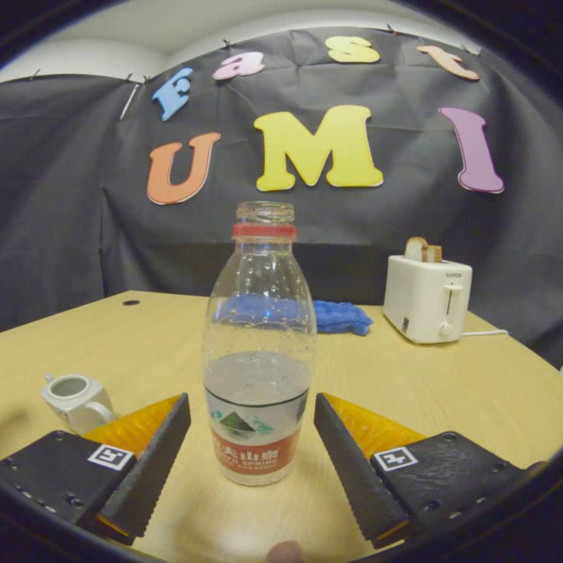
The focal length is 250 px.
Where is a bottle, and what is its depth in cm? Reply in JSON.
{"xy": [259, 329], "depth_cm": 11.0}
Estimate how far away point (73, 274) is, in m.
0.892
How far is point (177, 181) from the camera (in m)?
0.801
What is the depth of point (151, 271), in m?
0.907
